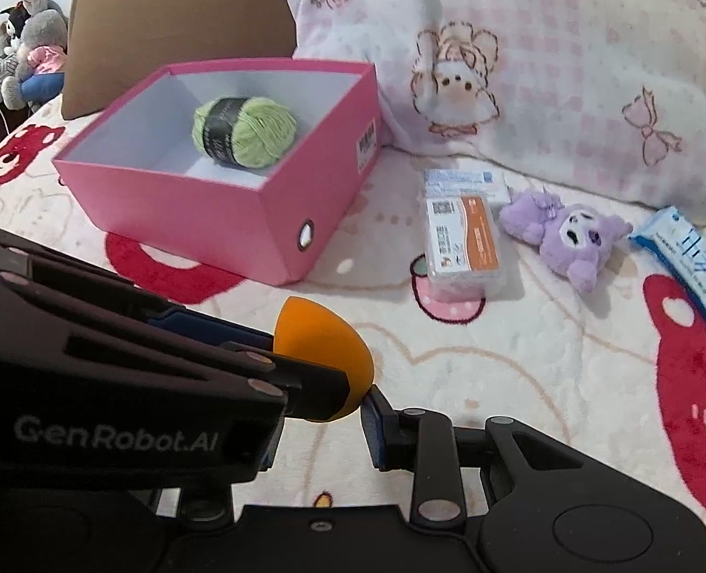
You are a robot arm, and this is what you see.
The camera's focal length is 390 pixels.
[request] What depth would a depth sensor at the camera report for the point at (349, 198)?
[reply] 37.1 cm
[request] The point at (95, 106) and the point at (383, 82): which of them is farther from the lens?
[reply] the point at (95, 106)
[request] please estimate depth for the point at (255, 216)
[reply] 25.7 cm
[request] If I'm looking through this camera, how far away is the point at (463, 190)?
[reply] 34.7 cm
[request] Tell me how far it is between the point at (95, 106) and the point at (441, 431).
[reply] 82.9 cm
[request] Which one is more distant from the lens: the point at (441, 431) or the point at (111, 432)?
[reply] the point at (441, 431)
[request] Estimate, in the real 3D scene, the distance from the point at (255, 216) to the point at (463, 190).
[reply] 19.2 cm
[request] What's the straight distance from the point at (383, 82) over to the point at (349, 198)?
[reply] 13.7 cm
